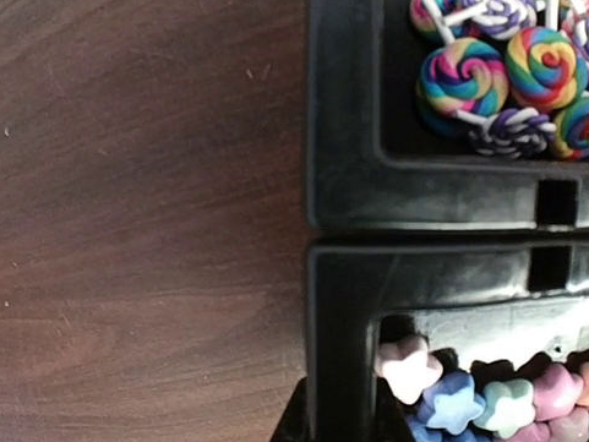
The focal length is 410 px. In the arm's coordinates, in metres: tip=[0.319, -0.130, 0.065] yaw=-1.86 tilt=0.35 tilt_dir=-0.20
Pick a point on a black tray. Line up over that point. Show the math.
Black tray: pixel (381, 172)
Where the gripper would land: (342, 397)
Gap right in the picture ≈ 0.006 m
Gap up in the picture ≈ 0.056 m
Picture right, in the arm's axes = (cos(yaw), sin(yaw)) = (cos(-1.86), sin(-1.86)) = (-0.285, -0.958)
Picture up, in the arm's axes = (-sin(yaw), cos(yaw)) = (0.958, -0.285)
Move = gap right · picture right + gap up · picture up = 0.006 · (-0.285, -0.958) + 0.056 · (0.958, -0.285) = (0.052, -0.022) m
Target = tip + move = (0.319, -0.130) + (0.052, -0.022) = (0.371, -0.152) m
Length of the move = √(0.052² + (-0.022)²) = 0.056 m
Lined up already (within 0.02 m)? 0.056 ≥ 0.02, so no
